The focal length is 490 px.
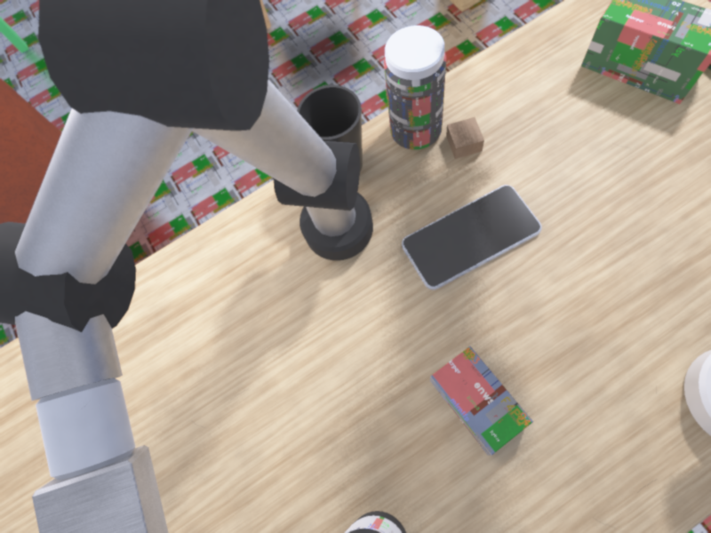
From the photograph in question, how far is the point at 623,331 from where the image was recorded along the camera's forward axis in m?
0.51

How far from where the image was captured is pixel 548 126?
1.982 feet

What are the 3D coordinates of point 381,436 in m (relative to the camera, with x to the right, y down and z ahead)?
(0.027, 0.175, 0.501)

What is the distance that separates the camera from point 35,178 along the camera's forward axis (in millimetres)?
1426

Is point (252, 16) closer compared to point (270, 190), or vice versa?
point (252, 16)

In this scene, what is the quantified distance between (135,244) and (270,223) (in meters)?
1.29

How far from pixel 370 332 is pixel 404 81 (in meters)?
0.27

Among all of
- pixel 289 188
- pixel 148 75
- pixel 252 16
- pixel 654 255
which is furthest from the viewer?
pixel 654 255

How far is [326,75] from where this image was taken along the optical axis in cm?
187.1

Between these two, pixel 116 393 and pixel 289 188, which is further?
pixel 289 188

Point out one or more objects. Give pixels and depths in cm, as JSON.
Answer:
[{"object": "phone", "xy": [470, 236], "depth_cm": 55.7}, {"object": "box", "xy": [480, 401], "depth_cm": 46.9}, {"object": "block", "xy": [465, 138], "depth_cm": 58.7}, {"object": "jar", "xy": [415, 86], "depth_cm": 50.4}]

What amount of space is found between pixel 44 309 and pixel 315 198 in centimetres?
24.3

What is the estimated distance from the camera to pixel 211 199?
173.8 centimetres

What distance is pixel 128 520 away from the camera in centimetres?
26.6

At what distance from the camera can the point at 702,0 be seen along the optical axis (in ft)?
2.10

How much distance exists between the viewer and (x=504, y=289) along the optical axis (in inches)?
21.23

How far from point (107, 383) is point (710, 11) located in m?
0.69

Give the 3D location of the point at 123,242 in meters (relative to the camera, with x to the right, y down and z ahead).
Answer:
(-0.133, -0.013, 0.278)
